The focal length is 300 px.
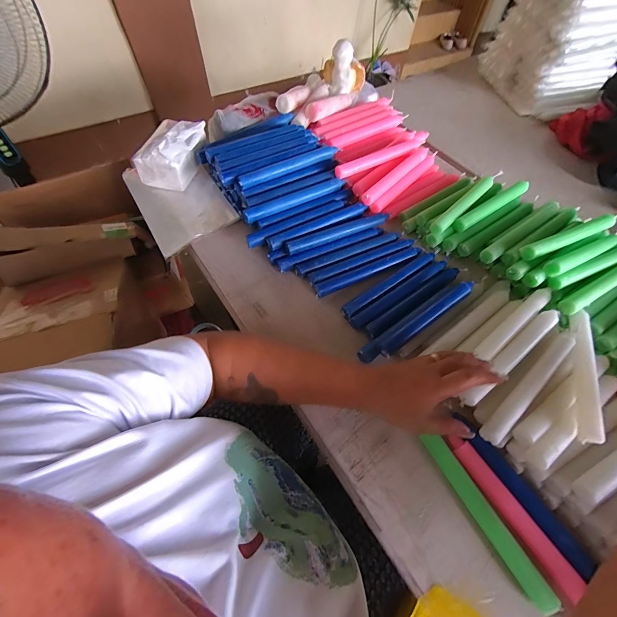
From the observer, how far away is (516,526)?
0.353 m

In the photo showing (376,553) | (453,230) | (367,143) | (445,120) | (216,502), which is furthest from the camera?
(445,120)

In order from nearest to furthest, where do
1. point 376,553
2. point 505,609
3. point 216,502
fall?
point 216,502
point 505,609
point 376,553

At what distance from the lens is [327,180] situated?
1.823 feet

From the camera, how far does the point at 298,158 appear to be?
55.3 centimetres

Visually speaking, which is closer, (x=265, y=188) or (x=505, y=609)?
(x=505, y=609)

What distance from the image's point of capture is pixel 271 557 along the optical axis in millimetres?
221

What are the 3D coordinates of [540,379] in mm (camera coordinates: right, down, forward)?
(285, 87, 364)

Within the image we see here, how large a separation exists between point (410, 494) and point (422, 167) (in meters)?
0.580

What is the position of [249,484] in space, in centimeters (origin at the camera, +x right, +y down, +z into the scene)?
(-5.1, 15.4, 25.8)

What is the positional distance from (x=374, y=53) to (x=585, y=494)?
2.583m

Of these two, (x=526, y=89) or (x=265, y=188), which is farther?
(x=526, y=89)

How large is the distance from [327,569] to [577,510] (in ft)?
0.968

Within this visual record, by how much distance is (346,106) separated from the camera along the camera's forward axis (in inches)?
26.25

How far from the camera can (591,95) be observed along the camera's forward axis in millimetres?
819

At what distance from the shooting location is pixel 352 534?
1.511ft

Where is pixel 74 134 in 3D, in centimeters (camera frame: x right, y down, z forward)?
(-126.3, -93.8, 159.6)

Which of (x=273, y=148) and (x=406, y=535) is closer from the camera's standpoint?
(x=406, y=535)

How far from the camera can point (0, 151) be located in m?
0.855

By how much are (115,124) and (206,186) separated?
150.2 cm

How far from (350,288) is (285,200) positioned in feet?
0.640

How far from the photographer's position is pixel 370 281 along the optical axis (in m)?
0.487

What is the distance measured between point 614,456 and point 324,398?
334 mm
